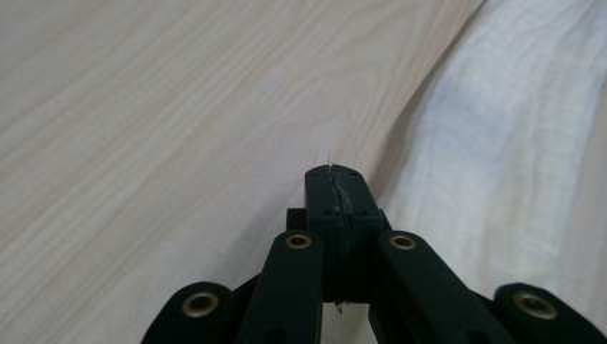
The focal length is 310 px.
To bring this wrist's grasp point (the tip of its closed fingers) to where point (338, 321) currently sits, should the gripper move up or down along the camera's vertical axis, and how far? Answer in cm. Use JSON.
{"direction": "down", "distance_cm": 3.9}

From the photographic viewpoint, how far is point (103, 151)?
0.494 feet

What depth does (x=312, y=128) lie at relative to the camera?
157 mm

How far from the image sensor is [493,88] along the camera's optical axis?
164 mm

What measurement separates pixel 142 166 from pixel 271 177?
62 mm

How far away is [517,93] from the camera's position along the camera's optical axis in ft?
0.536

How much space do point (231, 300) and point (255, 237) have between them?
75mm

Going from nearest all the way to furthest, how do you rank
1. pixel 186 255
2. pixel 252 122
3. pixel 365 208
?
pixel 365 208 < pixel 186 255 < pixel 252 122

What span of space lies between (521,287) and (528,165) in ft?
0.368

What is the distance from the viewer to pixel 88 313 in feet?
0.393

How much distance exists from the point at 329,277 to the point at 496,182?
10.8cm

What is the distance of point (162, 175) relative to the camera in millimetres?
145

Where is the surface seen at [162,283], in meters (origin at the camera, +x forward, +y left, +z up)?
(0.125, 0.057, -0.045)

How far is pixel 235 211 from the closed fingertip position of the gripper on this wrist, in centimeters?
4.8

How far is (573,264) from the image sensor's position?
12.8 centimetres

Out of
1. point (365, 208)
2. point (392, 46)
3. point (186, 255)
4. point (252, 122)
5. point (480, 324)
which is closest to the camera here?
point (480, 324)

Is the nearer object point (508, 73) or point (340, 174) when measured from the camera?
point (340, 174)

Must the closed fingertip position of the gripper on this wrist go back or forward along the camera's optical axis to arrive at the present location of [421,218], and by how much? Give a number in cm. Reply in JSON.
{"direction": "forward", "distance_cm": 2.3}

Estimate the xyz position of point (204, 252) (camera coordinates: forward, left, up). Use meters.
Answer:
(0.130, 0.042, -0.034)

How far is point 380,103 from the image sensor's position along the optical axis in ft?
0.535

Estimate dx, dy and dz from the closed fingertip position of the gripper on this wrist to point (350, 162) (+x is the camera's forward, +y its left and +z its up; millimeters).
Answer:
(35, -12, 12)

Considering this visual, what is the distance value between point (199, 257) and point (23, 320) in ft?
0.224

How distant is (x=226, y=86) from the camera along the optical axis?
168 millimetres

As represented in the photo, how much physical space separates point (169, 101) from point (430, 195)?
0.456 ft

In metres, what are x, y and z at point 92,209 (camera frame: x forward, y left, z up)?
(0.138, 0.094, -0.017)

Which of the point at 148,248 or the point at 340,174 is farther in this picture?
the point at 148,248

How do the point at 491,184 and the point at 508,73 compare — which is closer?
the point at 491,184
